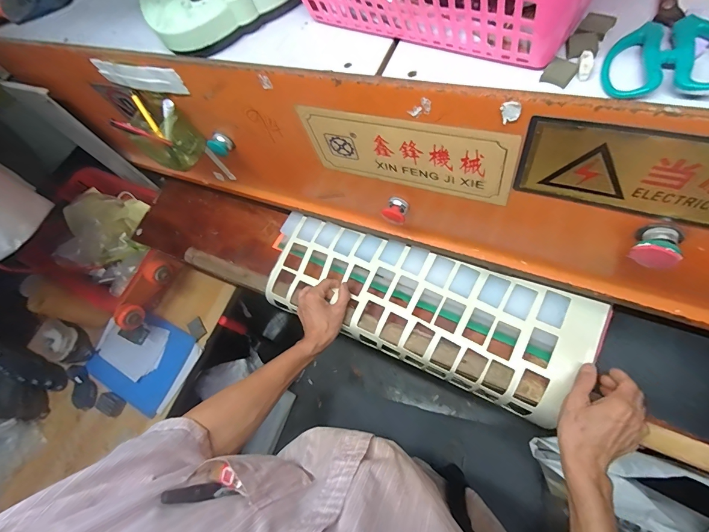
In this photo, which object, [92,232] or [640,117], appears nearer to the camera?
[640,117]

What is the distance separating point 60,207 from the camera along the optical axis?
1111mm

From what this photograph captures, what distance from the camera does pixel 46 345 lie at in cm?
102.3

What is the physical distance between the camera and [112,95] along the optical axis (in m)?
0.638

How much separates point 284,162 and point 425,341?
18.45 inches

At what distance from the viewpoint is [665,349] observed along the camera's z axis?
523mm

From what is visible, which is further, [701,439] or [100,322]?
[100,322]

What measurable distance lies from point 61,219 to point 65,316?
322mm

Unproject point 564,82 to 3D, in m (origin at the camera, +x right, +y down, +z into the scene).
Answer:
(0.184, -0.161, 0.307)

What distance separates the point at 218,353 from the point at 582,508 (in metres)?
1.183

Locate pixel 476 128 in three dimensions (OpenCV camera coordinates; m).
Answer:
(0.122, -0.137, 0.348)

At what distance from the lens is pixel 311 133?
0.475 m

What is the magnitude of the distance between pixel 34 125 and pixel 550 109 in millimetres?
1467

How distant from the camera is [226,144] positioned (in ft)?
1.974

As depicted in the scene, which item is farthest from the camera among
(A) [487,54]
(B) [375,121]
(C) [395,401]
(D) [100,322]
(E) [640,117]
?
(C) [395,401]

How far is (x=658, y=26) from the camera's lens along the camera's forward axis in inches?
11.85

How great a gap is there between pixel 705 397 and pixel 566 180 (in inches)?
16.54

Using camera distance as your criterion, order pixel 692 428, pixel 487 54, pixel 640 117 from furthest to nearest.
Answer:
1. pixel 692 428
2. pixel 487 54
3. pixel 640 117

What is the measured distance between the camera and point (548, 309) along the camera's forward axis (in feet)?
1.817

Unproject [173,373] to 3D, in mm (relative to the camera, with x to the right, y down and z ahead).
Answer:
(-488, 290, 941)

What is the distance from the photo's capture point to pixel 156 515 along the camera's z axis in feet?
0.906

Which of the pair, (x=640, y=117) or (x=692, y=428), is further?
(x=692, y=428)

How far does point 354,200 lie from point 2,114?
3.677 feet
